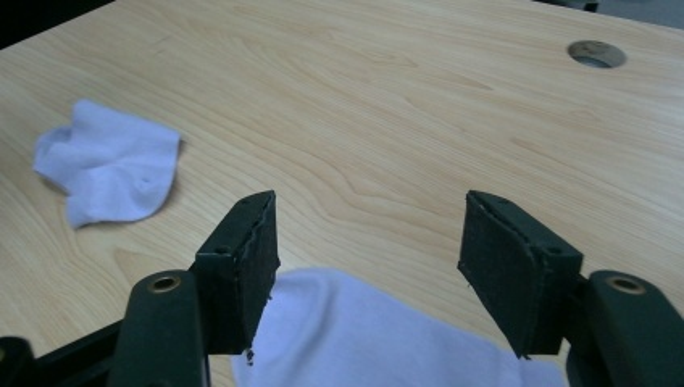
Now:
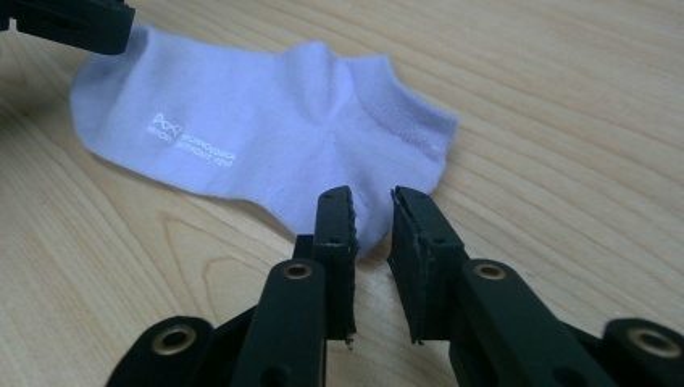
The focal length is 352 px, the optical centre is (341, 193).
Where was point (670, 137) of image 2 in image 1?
[321, 155]
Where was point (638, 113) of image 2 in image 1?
[313, 145]
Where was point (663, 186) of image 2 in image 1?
[308, 176]
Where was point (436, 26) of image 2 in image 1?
[235, 102]
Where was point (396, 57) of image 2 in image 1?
[208, 119]
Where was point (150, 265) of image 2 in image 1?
[45, 225]
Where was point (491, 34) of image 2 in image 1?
[262, 107]
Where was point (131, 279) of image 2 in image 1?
[32, 232]
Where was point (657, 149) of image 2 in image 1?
[314, 160]
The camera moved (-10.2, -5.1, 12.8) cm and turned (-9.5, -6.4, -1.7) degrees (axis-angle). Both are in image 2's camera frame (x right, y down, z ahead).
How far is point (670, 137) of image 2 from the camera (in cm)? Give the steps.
Same point in image 1: (321, 155)
Lens distortion: small
With the camera's turn undone = (321, 155) rotated by (9.5, 6.4, 1.7) degrees = (362, 94)
Shift in x = 362 - 670 = -308 px
Pixels from centre = 362 - 341 = 21 px
Depth = (focal length × move right - pixels from centre × move ahead) / shift = (352 × (-10.2) - 21 × 12.8) / (-308) = (-3590.4 - 268.8) / (-308) = -3859.2 / (-308) = 12.5 cm
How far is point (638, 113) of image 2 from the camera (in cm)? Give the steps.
Same point in image 1: (313, 145)
Lens distortion: small
With the camera's turn undone = (313, 145) rotated by (9.5, 6.4, 1.7) degrees = (355, 83)
Shift in x = 355 - 638 = -283 px
Pixels from centre = 355 - 341 = 14 px
Depth = (focal length × move right - pixels from centre × move ahead) / shift = (352 × (-10.2) - 14 × 12.8) / (-283) = (-3590.4 - 179.2) / (-283) = -3769.6 / (-283) = 13.3 cm
